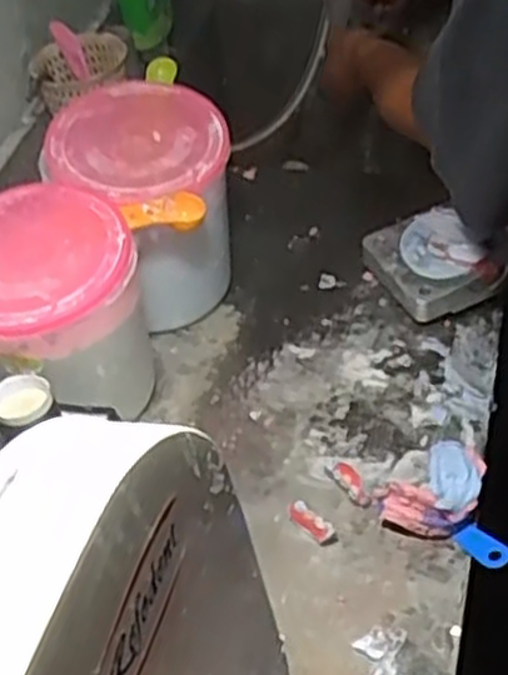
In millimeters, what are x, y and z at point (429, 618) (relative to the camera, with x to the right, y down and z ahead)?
(124, 197, 623)

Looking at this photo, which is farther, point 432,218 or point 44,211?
point 432,218

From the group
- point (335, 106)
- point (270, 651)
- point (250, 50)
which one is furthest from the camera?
point (250, 50)

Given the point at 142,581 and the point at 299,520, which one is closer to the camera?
the point at 142,581

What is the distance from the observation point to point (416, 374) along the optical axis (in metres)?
0.789

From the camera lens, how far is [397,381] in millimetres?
784

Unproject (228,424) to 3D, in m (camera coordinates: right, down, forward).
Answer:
(-0.022, 0.075, 0.765)

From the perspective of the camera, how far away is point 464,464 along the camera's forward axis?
0.674 m

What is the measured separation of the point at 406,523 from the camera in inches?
26.36

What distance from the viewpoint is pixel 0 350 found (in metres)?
0.676

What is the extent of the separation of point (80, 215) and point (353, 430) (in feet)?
0.921

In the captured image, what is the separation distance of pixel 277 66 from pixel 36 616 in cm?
113.7

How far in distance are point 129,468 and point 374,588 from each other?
40.4cm

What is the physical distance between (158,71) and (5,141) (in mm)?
186

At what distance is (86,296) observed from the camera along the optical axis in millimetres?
662

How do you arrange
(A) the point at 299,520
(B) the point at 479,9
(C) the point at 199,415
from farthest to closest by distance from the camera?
1. (C) the point at 199,415
2. (A) the point at 299,520
3. (B) the point at 479,9

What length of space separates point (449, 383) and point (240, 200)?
0.332 meters

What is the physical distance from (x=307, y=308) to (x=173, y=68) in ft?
0.815

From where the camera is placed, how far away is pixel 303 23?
4.173 ft

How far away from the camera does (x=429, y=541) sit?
665mm

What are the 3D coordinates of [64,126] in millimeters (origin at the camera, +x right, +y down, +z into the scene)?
(-164, -179, 792)

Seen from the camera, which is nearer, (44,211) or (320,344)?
(44,211)

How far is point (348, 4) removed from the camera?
3.562ft
